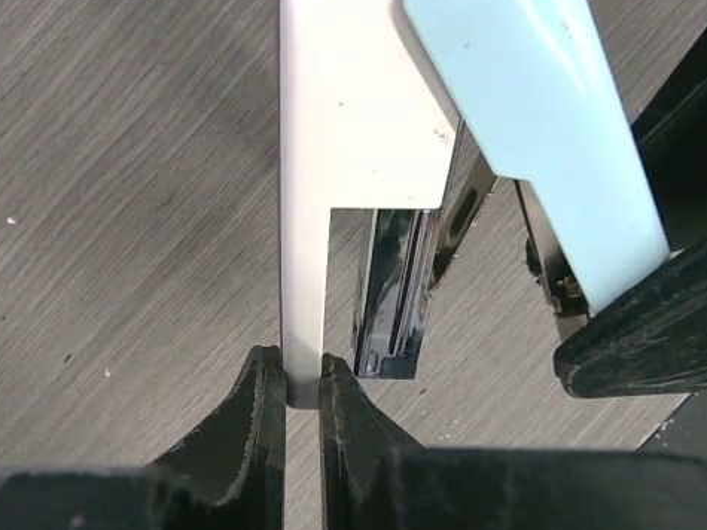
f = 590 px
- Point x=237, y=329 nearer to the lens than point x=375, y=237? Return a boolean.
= False
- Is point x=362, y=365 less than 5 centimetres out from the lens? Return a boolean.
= False
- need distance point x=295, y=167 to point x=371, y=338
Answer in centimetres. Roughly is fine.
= 5
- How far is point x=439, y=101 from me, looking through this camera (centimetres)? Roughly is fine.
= 10
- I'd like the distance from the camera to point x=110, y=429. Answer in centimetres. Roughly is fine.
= 24
